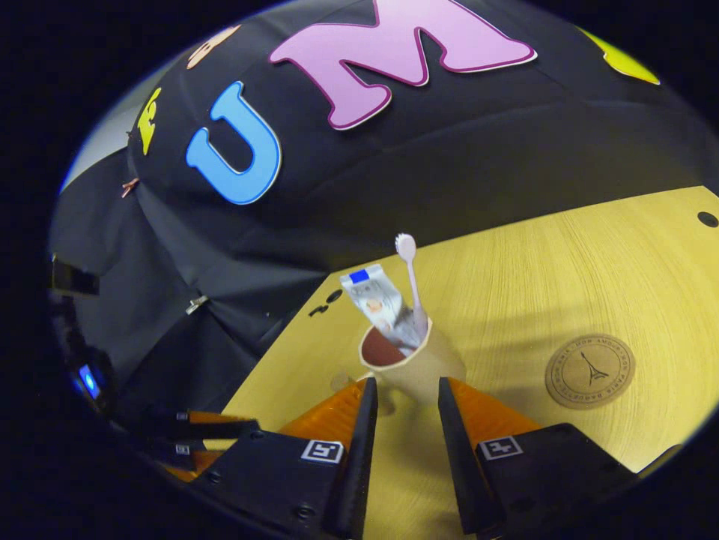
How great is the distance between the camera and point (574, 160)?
0.220 meters

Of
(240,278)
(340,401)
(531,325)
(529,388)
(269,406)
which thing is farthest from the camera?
(240,278)

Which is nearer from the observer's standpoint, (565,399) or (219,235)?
(565,399)

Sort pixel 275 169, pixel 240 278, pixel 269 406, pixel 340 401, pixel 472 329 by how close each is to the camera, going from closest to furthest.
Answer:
pixel 340 401 → pixel 472 329 → pixel 269 406 → pixel 275 169 → pixel 240 278

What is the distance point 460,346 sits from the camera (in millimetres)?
254

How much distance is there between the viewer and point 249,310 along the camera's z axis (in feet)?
2.663

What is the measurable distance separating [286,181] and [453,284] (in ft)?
1.320

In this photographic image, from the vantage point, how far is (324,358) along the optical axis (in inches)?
15.96

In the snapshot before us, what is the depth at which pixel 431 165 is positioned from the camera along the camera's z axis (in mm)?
346

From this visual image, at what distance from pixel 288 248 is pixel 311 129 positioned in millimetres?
371

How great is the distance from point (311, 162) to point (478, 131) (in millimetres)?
300

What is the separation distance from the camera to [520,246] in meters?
0.321

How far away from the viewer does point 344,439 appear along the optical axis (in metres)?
0.079

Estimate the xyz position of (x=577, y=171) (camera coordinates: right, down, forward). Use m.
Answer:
(0.337, -0.188, 0.231)

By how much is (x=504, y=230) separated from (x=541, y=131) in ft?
0.733

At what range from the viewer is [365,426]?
0.090 meters

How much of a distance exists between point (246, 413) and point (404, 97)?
735mm

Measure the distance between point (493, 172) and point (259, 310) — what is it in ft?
2.715

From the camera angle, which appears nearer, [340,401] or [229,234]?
[340,401]

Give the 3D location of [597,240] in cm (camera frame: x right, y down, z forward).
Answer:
(32.9, -5.2, 21.1)

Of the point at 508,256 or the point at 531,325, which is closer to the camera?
the point at 531,325

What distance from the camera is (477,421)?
0.078 m

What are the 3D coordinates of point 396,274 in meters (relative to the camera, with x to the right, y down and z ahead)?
(0.076, 0.010, 0.491)
